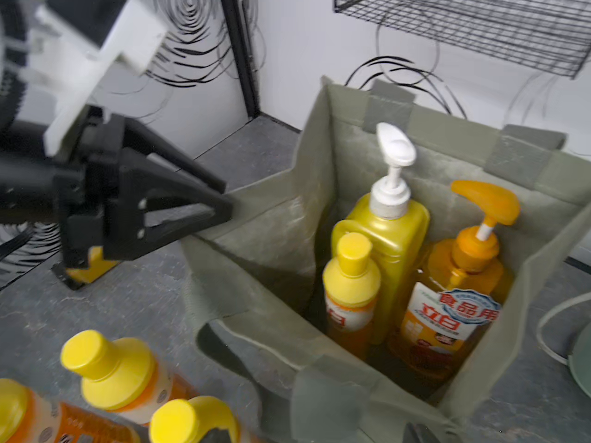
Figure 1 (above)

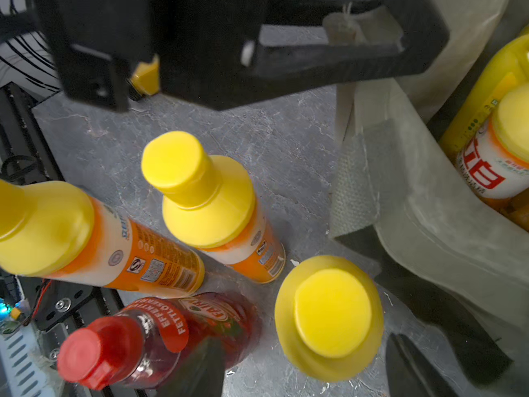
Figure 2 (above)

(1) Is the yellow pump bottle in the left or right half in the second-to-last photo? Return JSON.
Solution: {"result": "right"}
